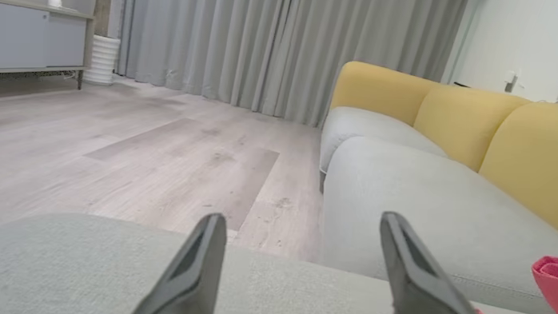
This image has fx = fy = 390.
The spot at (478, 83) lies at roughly 9 feet from the camera.
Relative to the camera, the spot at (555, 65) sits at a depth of 6 feet.
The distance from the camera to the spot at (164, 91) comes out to 12 feet.
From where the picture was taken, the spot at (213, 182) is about 6 feet away.
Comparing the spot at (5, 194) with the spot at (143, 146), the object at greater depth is the spot at (143, 146).
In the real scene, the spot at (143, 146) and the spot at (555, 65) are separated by 7 feet, point to point.
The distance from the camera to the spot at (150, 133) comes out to 7 feet.
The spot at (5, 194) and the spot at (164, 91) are 8 feet apart.
